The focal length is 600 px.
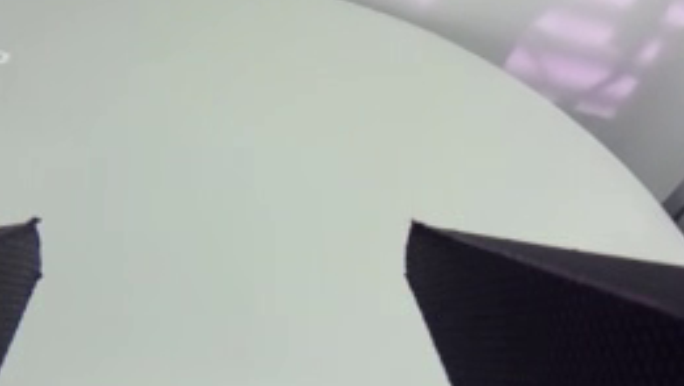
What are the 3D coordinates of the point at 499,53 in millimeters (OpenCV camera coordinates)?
(216, -179, 772)

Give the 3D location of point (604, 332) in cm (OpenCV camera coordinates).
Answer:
(3.2, 1.8, 6.6)

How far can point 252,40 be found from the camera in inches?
22.63

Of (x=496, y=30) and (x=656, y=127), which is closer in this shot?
(x=496, y=30)

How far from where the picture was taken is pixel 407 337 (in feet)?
1.397

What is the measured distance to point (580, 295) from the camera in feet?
0.231

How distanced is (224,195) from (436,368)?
204mm

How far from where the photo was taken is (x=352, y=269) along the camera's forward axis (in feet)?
1.467

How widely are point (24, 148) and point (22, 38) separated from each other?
13.2cm

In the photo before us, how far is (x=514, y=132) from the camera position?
25.15 inches

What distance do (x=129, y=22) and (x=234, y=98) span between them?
0.134 meters

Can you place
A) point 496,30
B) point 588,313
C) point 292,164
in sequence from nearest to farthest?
1. point 588,313
2. point 292,164
3. point 496,30

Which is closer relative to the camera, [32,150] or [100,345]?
[100,345]

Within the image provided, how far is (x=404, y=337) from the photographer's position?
42.5 cm

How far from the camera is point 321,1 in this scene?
67.0 centimetres

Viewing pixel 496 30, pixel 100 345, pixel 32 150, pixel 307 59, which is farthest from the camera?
pixel 496 30

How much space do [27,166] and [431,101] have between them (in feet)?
1.321

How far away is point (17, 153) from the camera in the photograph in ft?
1.278

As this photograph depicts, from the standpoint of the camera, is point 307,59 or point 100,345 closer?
point 100,345

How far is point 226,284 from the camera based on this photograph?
0.398m

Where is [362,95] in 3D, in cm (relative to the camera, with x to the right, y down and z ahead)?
(2.1, -9.4, 58.1)

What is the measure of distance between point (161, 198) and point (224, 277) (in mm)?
76

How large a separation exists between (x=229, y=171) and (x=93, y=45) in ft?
0.581
